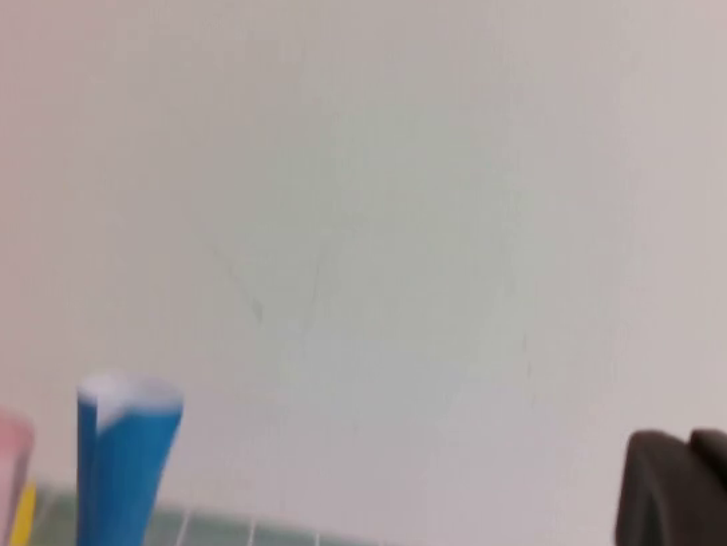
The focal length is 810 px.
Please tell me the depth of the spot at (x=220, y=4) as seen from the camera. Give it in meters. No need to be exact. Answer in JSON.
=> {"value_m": 0.55}
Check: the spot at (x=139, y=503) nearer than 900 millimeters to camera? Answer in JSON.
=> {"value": true}
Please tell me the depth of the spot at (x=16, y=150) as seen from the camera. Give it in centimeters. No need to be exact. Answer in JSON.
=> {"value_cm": 56}
